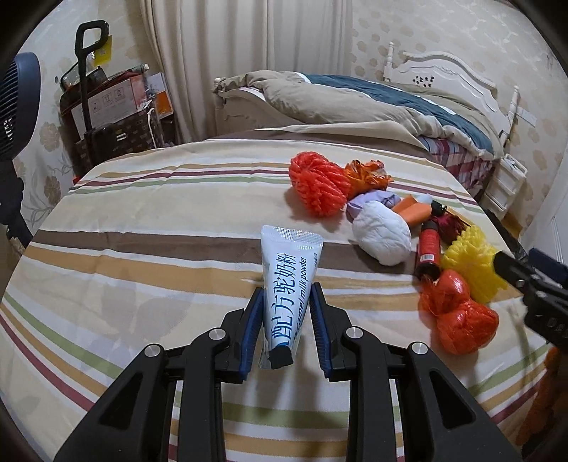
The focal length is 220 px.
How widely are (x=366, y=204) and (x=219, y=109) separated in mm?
1651

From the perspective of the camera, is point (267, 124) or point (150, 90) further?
point (150, 90)

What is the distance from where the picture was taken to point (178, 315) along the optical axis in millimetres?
139

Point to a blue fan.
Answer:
(18, 107)

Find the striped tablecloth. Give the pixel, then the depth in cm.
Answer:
(142,249), 18.0 cm

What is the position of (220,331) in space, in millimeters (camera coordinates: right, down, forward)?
(-25, 36, 78)

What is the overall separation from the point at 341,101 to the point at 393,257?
19.27 inches

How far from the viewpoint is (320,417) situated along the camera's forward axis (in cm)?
9.6

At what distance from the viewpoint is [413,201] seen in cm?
20.9

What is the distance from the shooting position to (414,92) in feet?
4.690

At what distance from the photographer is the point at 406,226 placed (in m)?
0.168

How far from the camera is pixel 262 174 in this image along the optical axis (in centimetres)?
27.0

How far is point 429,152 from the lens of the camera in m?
0.353

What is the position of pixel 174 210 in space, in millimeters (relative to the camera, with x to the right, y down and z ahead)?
(-123, -31, 220)

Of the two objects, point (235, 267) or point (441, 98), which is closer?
point (235, 267)

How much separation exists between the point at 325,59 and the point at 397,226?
240.7cm

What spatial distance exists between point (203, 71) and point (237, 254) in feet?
6.090

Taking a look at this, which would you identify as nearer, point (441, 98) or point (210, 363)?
point (210, 363)

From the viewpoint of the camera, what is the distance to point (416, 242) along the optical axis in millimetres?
193
